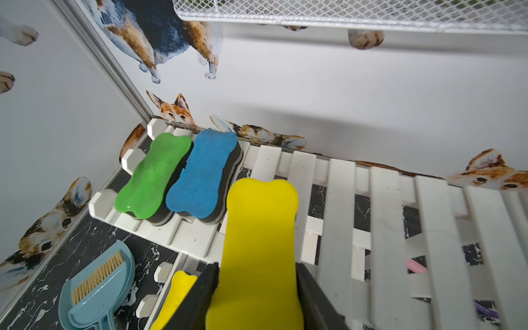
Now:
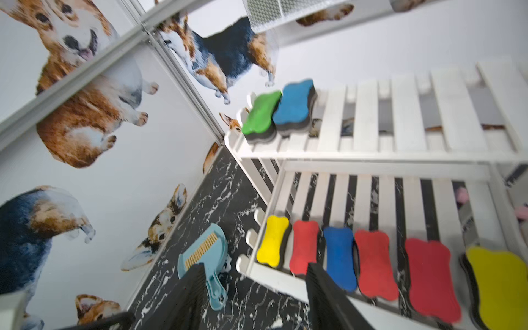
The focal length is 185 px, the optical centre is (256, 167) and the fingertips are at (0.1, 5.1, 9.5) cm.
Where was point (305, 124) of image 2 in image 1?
[212, 217]
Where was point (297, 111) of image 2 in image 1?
[203, 199]
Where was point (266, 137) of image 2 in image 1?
[154, 219]
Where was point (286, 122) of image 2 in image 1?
[183, 211]
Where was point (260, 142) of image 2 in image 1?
[148, 222]
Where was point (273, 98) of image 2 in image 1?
[178, 151]
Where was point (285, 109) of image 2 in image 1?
[187, 187]
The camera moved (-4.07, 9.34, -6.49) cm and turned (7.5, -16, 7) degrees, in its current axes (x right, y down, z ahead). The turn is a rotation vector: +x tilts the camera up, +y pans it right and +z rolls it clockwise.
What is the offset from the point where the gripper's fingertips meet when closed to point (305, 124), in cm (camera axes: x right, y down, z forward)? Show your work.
In image 1: (212, 217)
Lens distortion: small
With the camera's turn undone = (212, 217) rotated by (-7.5, 16, -7) degrees = (272, 245)
Shift in y = 245 − 124 = 121 px
Pixels from centre = 245 − 167 = 78 px
Depth = (focal length × move down − pixels from centre × move ahead) ÷ shift = (185 × 9.34 − 78 × (-6.49)) ÷ 121 = (1727.9 − (-506.22)) ÷ 121 = 2234.12 ÷ 121 = 18.5 cm
Right of the camera ≈ 5.0 cm
Down from the camera ≈ -4.0 cm
Offset = (right, down, depth) − fingertips = (5.0, -4.0, 18.5) − (0.1, 5.1, 9.5) = (4.9, -9.1, 9.0) cm
Between the fingers? no
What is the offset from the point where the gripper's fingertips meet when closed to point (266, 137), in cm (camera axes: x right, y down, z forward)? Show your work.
In image 1: (154, 219)
Lens distortion: small
With the camera's turn undone = (154, 219) rotated by (-7.5, 16, -7) degrees = (218, 248)
Shift in y = 248 − 137 = 111 px
Pixels from centre = 248 − 167 = 81 px
Depth = (focal length × move down − pixels from centre × move ahead) ÷ shift = (185 × 9.34 − 81 × (-6.49)) ÷ 111 = (1727.9 − (-525.69)) ÷ 111 = 2253.59 ÷ 111 = 20.3 cm
Right of the camera ≈ 1.1 cm
Down from the camera ≈ -3.1 cm
Offset = (right, down, depth) − fingertips = (1.1, -3.1, 20.3) − (0.1, 5.1, 9.5) = (1.0, -8.2, 10.8) cm
Between the fingers? no
